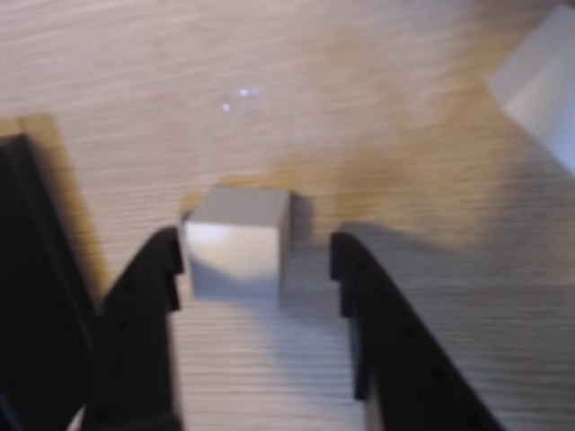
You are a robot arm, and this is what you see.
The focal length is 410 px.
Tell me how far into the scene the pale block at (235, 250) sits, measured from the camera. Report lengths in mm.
Roughly 117 millimetres.
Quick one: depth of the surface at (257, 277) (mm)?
Roughly 120 millimetres.
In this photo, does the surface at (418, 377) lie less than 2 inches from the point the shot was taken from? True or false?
False.
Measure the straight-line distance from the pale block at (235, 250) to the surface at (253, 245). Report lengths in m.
Roughly 0.006 metres.
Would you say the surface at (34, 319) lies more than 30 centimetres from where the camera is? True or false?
False.
